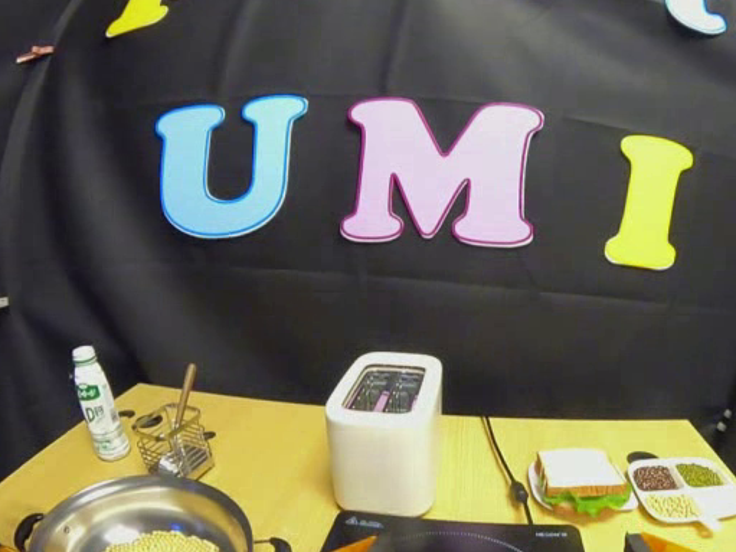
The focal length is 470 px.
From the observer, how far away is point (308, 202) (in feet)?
2.979

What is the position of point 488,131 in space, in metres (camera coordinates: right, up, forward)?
(0.215, 0.322, 0.846)

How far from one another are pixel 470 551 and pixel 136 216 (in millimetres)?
943

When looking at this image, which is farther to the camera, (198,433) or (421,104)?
(421,104)

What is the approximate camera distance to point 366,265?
2.999 ft

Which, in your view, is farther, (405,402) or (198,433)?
(198,433)

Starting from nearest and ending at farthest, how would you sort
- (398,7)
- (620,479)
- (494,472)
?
(620,479), (494,472), (398,7)

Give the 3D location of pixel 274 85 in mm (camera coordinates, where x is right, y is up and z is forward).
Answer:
(-218, 437, 871)

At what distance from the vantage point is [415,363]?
66.8 centimetres

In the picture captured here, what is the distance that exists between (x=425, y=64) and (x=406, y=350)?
25.91 inches

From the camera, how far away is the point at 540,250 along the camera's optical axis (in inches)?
33.89

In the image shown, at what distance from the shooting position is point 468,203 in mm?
868

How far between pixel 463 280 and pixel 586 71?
565mm

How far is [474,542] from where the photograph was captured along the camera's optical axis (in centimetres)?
39.3

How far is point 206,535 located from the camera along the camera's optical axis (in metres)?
0.433

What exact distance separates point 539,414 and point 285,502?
597mm

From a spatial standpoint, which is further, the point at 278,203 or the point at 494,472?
the point at 278,203

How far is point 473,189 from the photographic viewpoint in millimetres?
864

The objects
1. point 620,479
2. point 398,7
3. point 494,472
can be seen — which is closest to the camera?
point 620,479

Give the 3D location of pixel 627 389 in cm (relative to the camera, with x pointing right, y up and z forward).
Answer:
(55.6, -27.7, 86.9)

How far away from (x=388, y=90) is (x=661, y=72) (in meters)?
0.587

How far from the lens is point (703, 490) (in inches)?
17.33

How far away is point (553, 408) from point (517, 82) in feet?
2.562
